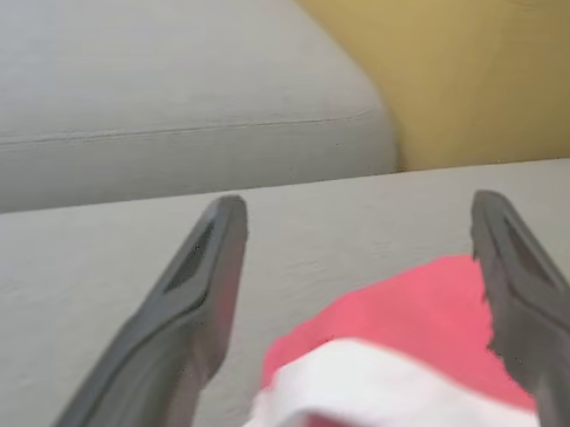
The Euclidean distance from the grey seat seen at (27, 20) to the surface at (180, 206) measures 300 millimeters.
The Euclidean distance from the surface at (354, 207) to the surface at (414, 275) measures 150 millimeters.
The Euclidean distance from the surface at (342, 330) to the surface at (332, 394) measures 30 millimeters.
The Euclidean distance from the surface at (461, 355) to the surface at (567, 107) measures 533 millimeters.
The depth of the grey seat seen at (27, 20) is 544 millimeters.
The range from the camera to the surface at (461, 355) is 192 millimeters.
